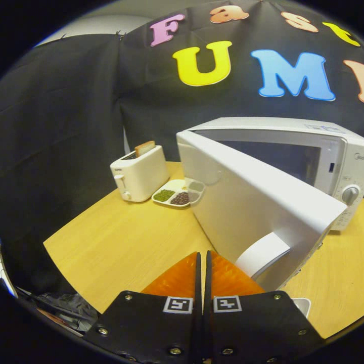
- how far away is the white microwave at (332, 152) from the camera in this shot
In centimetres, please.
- 19.5 cm
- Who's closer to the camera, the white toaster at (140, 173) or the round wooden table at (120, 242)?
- the round wooden table
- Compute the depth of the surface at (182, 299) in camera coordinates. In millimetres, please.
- 65 mm
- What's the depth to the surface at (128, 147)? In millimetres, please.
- 1026 mm
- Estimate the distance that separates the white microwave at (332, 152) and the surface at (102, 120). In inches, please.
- 39.9 in
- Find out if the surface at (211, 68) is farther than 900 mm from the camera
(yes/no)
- no
